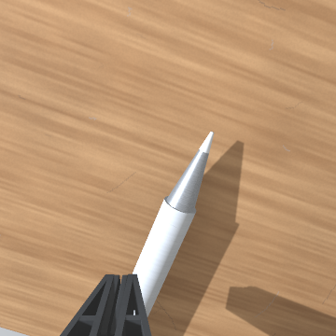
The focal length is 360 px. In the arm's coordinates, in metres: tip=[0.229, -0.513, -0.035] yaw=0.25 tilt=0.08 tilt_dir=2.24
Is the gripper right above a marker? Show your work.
Marker: at (171, 228)
Going straight down, the gripper lands at: (133, 249)
Gap right in the image ≈ 0.019 m
Gap up in the image ≈ 0.019 m
Image right, in the arm's axes = (cos(yaw), sin(yaw)) = (cos(0.25), sin(0.25)) = (0.969, 0.247)
Image up, in the arm's axes = (-sin(yaw), cos(yaw)) = (-0.247, 0.969)
Move = gap right × image right + gap up × image up = 0.019 × (0.969, 0.247) + 0.019 × (-0.247, 0.969) = (0.014, 0.023) m
Target = tip + move = (0.229, -0.513) + (0.014, 0.023) = (0.243, -0.490) m
Distance to move = √(0.014² + 0.023²) = 0.027 m
Lined up (within 0.02 m)? 0.027 ≥ 0.02, so no
